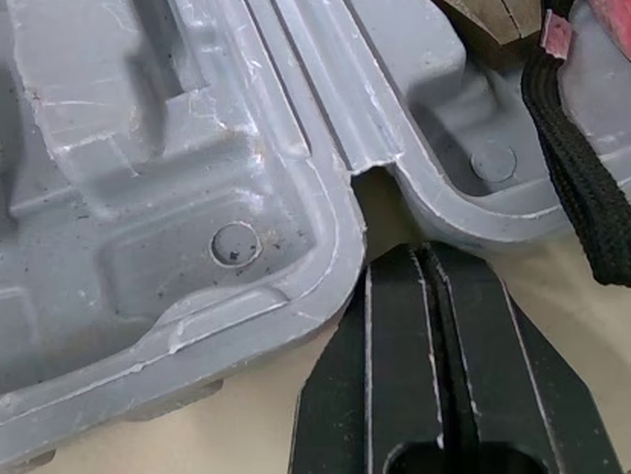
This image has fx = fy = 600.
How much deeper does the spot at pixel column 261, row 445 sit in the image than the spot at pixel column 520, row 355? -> 2.3 cm
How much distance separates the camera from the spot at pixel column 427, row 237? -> 9.7 cm
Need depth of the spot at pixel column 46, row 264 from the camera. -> 10.2 cm
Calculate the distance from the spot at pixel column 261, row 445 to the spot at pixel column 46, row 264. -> 4.7 cm
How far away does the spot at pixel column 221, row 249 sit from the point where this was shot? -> 10.3 cm
